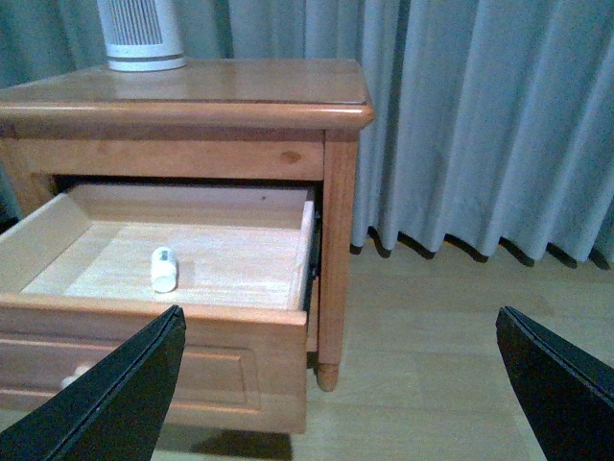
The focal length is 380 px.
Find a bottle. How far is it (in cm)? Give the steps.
Location: (165, 269)
Edge pixels: (150, 269), (177, 269)
Apparent size = 177 − 150 = 27 px
True size ≈ 2.8 cm
Depth = focal length × true size / apparent size = 380 × 2.8 / 27 = 39.4 cm
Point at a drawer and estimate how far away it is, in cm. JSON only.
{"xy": [240, 355], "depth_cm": 30.5}
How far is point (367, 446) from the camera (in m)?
0.608
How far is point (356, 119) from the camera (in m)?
0.421
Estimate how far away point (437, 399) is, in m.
0.684
